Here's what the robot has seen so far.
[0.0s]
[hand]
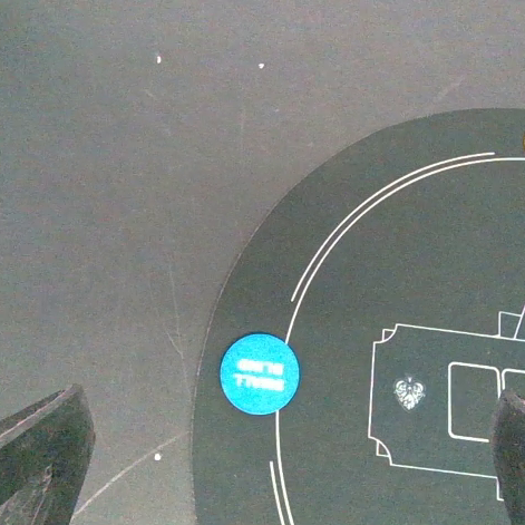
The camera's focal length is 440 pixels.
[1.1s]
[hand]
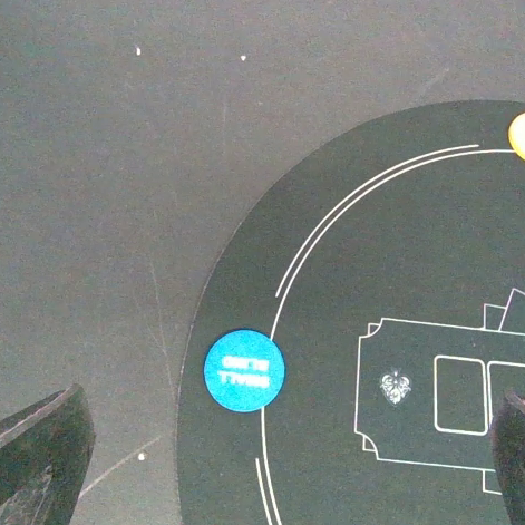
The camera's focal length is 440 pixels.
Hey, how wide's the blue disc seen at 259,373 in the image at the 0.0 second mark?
49mm
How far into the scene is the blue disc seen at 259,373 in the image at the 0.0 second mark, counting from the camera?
270mm
